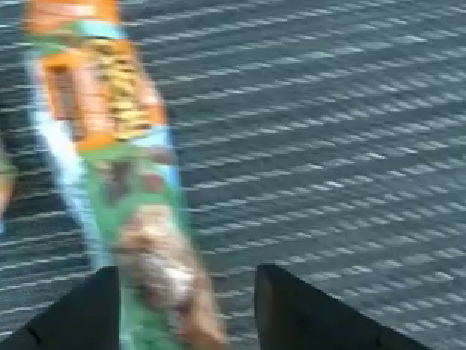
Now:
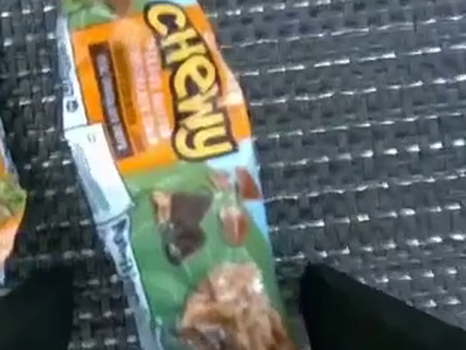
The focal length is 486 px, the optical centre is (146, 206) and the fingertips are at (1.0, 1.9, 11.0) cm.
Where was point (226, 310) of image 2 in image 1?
[148, 235]
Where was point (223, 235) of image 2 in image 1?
[144, 186]
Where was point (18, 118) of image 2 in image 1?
[7, 120]
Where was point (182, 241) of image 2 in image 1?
[117, 191]
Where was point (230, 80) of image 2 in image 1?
[151, 86]
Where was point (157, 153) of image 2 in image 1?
[99, 136]
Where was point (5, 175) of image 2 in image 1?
[0, 156]
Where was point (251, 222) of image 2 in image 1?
[165, 178]
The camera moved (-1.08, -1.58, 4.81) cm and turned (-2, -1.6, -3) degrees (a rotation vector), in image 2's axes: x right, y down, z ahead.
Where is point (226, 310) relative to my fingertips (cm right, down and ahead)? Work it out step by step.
In image 1: (148, 235)
Lens distortion: small
Corrected for the turn = (148, 235) rotated by (2, 1.6, 3) degrees = (160, 218)
Disparity in y = 218 - 310 = -92 px
Pixels from centre = 218 - 206 = 12 px
Depth = (focal length * move down - pixels from centre * move ahead) / disparity = (486 * (-1.58) - 12 * 4.81) / (-92) = (-767.88 - 57.72) / (-92) = -825.6 / (-92) = 9.0 cm
Right of the camera = (x - centre x) * depth / focal length = (226 - 146) * 9.0 / 486 = 1.5 cm
Down from the camera = (y - centre y) * depth / focal length = (310 - 206) * 9.0 / 486 = 1.9 cm
From the fingertips = (right, down, depth) - fingertips = (1.5, 1.9, 9.0) - (1.0, 1.9, 11.0) = (0.5, 0.0, -2.0) cm
Would the fingertips close on that exact spot? yes
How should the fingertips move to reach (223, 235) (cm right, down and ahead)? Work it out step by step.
In image 1: (144, 186)
Lens distortion: small
Corrected for the turn = (144, 186) rotated by (2, 1.6, 3) degrees = (159, 169)
Disparity in y = 169 - 235 = -66 px
Pixels from centre = 169 - 206 = -37 px
Depth = (focal length * move down - pixels from centre * move ahead) / disparity = (486 * (-1.58) - (-37) * 4.81) / (-66) = (-767.88 - (-177.97)) / (-66) = -589.91 / (-66) = 8.9 cm
Right of the camera = (x - centre x) * depth / focal length = (223 - 146) * 8.9 / 486 = 1.4 cm
Down from the camera = (y - centre y) * depth / focal length = (235 - 206) * 8.9 / 486 = 0.5 cm
From the fingertips = (right, down, depth) - fingertips = (1.4, 0.5, 8.9) - (1.0, 1.9, 11.0) = (0.4, -1.4, -2.1) cm
Would the fingertips close on that exact spot? no
